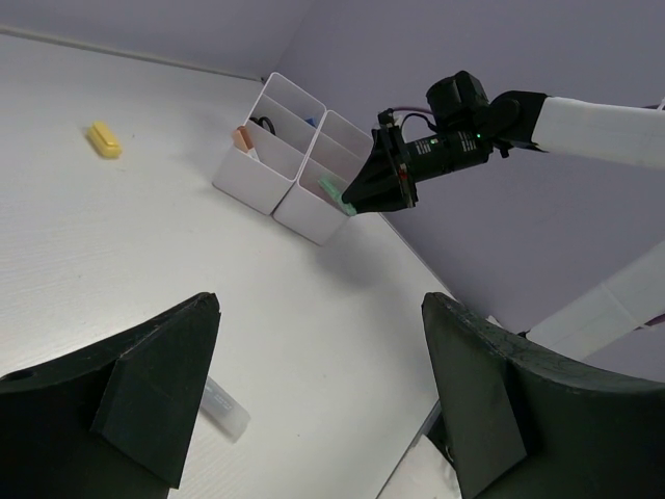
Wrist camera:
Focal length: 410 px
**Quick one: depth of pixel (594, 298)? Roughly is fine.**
Estimated at 17 inches.

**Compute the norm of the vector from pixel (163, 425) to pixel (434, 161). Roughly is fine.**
Close to 19 inches.

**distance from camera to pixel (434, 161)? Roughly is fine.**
21 inches.

